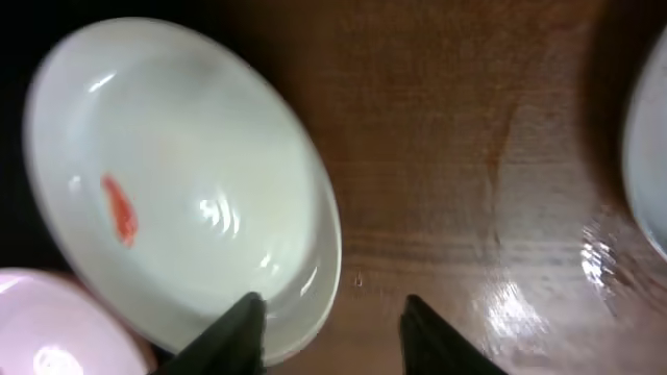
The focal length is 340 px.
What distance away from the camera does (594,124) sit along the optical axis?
16.0 cm

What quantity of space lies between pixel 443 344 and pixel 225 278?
0.17m

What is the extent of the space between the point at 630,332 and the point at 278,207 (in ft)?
0.70

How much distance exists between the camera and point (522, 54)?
156 mm

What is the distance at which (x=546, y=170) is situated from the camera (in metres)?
0.17

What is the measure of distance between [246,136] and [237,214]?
46 millimetres

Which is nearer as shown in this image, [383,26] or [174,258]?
[383,26]

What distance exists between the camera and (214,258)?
207 mm

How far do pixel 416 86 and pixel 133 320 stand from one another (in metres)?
0.21

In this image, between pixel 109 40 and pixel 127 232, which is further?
pixel 127 232

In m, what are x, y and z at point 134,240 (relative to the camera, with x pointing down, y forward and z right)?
(0.034, 0.211, -0.123)

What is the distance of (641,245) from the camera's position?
17.5 centimetres

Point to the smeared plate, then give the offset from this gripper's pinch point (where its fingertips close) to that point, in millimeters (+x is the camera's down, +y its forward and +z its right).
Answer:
(178, 188), offset (-34, 101, -88)

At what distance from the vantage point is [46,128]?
0.18 m

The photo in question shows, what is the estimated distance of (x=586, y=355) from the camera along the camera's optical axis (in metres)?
0.20

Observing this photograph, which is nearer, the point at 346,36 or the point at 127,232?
the point at 346,36

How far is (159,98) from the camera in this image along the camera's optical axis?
6.88 inches

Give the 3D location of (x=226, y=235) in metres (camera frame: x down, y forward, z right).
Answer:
(0.030, 0.201, -0.062)
